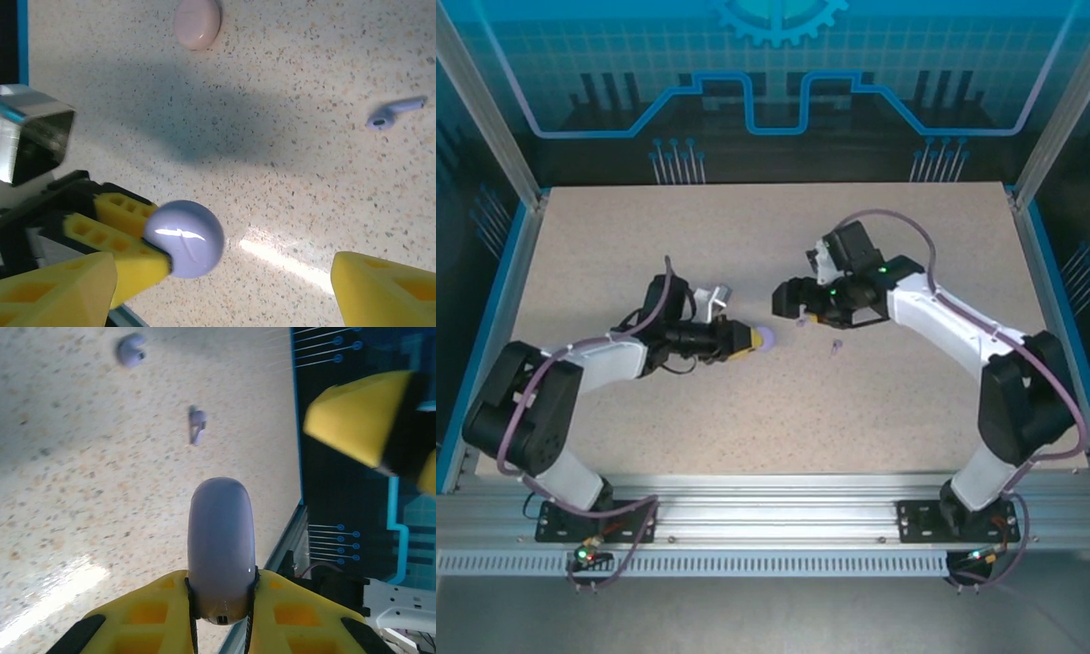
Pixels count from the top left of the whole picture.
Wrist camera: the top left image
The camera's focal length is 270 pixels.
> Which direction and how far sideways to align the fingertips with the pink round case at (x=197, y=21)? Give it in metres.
0.021 m to the left
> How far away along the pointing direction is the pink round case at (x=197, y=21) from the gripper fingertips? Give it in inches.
approximately 7.9 in
